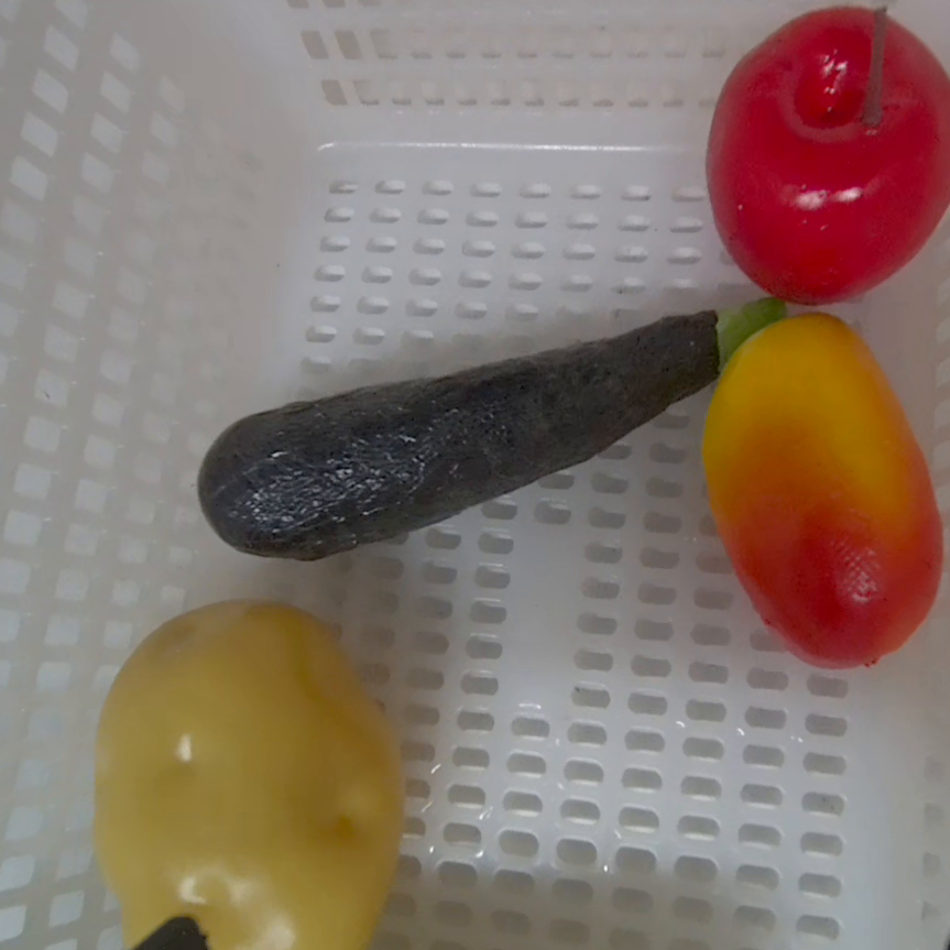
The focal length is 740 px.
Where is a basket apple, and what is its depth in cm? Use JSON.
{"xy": [836, 153], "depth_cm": 16.8}
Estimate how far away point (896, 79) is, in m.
0.17
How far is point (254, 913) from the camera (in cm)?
15.3
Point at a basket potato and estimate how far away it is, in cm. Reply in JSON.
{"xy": [247, 811], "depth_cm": 15.6}
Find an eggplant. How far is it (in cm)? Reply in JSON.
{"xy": [458, 434], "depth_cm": 18.4}
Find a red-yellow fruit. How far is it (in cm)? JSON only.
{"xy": [825, 487], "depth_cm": 16.4}
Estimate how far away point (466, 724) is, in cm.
20.8
